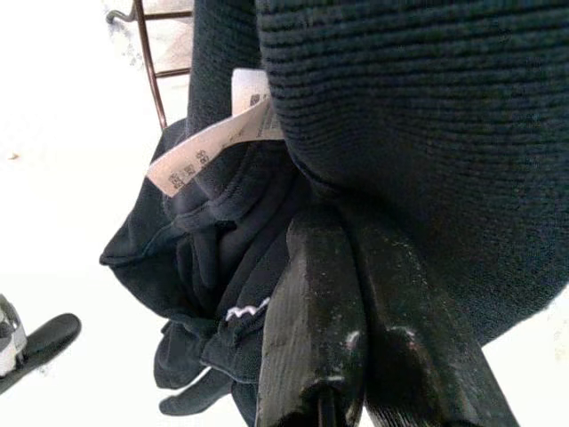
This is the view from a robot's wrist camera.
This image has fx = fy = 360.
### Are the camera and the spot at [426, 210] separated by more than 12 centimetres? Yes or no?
no

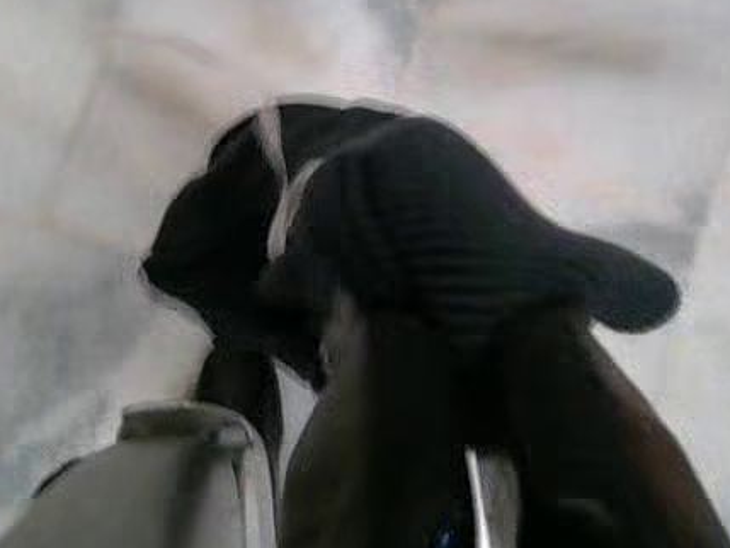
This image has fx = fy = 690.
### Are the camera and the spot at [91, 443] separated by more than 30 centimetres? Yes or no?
yes

